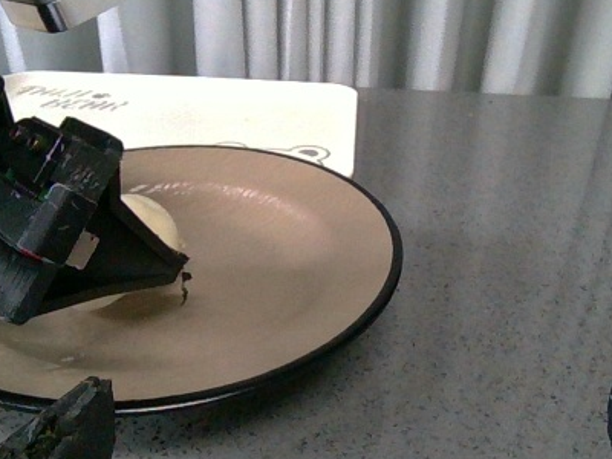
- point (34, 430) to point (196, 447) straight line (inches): 6.3
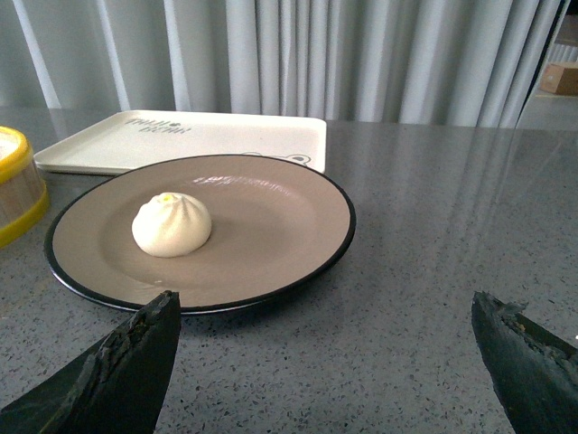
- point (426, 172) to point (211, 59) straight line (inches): 17.9
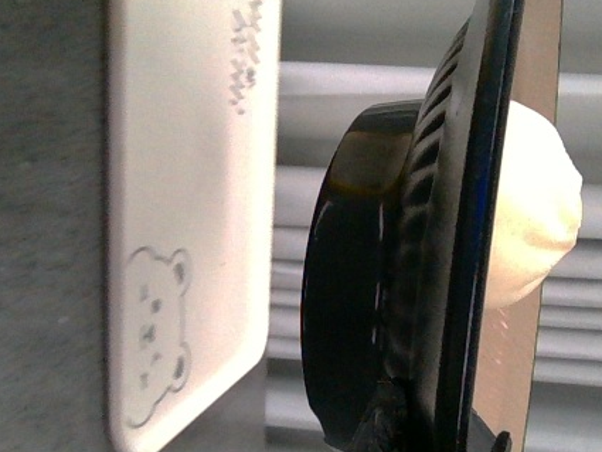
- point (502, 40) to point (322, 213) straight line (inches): 2.9
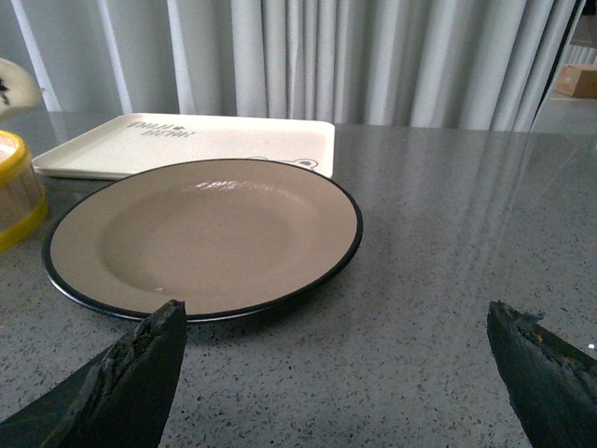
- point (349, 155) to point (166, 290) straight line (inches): 14.8
